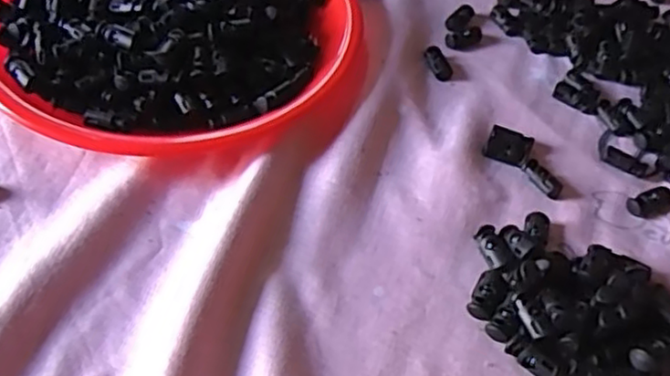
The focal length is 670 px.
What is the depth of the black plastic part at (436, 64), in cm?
47.9
